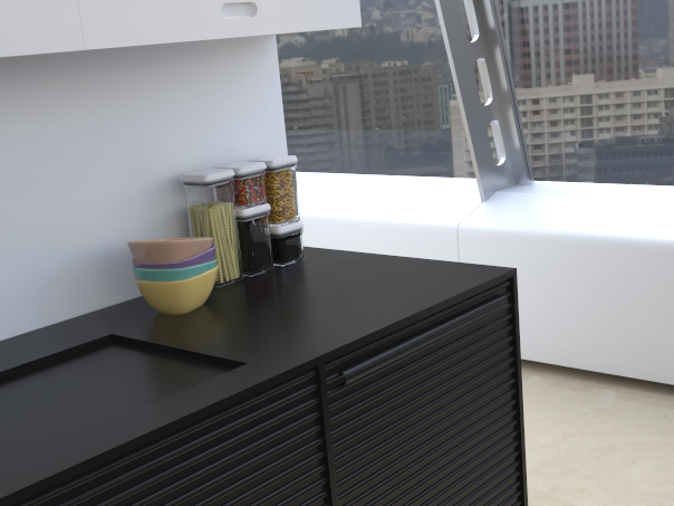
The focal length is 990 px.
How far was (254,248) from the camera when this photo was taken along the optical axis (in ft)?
9.27

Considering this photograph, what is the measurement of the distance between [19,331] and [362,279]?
89 cm

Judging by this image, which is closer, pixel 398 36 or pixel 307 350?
pixel 307 350

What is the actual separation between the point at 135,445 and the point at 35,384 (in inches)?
19.3

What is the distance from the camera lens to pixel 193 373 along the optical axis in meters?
2.10

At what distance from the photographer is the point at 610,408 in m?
3.83

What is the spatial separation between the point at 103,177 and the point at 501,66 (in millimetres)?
2349

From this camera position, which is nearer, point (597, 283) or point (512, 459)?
point (512, 459)

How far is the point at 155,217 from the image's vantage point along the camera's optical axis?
9.05ft

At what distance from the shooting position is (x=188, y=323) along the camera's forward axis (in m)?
2.42

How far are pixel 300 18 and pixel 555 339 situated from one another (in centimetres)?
209

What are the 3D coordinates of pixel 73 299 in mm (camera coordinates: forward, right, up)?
(2579, -682, -122)

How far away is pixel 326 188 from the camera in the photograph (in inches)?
205

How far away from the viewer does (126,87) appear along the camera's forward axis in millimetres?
2653

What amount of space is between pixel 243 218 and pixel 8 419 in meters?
1.02

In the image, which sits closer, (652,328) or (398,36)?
(652,328)

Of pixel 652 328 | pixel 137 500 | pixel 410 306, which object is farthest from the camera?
pixel 652 328

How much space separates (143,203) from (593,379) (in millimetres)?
2249

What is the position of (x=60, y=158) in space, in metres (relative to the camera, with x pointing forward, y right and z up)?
(2.52, -0.70, 0.24)

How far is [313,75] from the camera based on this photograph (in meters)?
5.23

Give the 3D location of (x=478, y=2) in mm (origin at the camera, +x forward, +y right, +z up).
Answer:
(4337, 619, 1095)

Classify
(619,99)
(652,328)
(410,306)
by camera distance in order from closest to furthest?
(410,306), (652,328), (619,99)

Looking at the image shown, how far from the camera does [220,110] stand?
2906 millimetres
